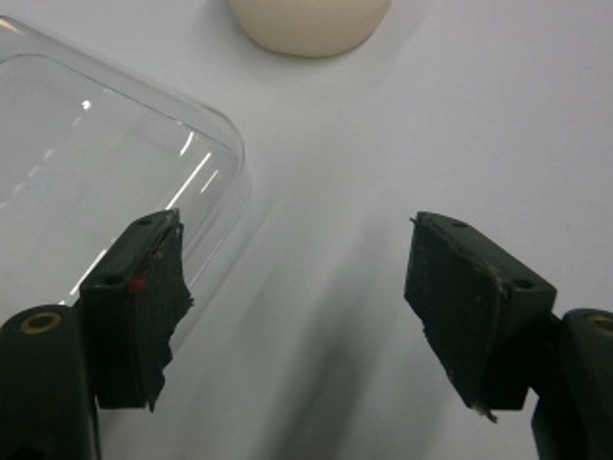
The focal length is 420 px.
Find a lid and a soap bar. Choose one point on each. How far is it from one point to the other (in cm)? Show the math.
Lid: at (41, 179), depth ≈ 15.6 cm
Soap bar: at (309, 20), depth ≈ 14.5 cm
Offset across the image ≈ 11.2 cm
Depth offset = 15.6 - 14.5 = 1.1 cm
Total distance = sqrt(offset across the image^2 + depth offset^2) = sqrt(11.2^2 + 1.1^2) = 11.3 cm
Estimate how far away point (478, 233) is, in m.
0.087
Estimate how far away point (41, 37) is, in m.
0.184
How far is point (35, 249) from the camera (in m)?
0.145
